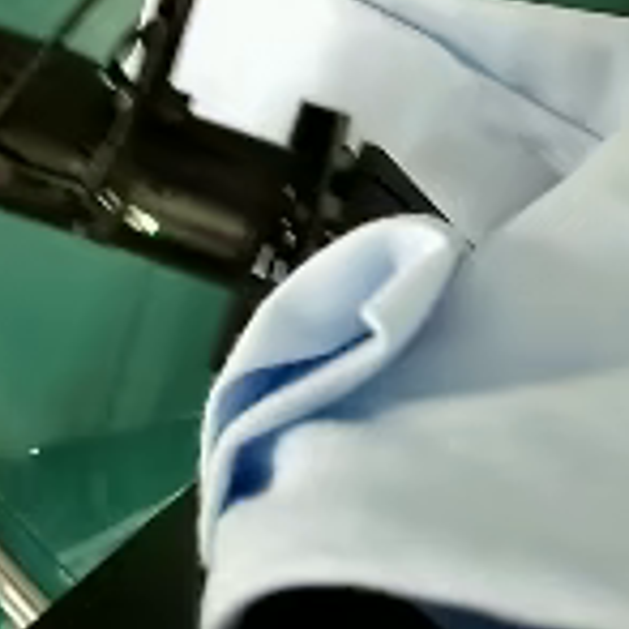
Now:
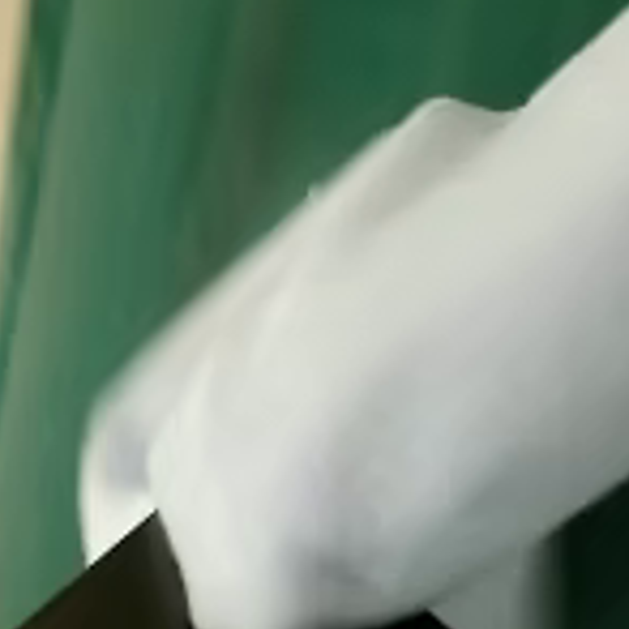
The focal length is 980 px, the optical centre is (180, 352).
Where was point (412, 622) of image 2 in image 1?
on the gripper
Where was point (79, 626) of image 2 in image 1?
on the gripper
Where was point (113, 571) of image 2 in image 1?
on the gripper
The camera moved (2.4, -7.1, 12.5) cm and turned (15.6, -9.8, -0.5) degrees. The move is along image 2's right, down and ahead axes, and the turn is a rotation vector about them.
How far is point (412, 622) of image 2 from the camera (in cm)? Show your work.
In image 1: it moves with the camera, so can't triangulate
Estimated depth ≈ 11.2 cm
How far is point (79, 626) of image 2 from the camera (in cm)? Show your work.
In image 1: it moves with the camera, so can't triangulate
Estimated depth ≈ 11.2 cm
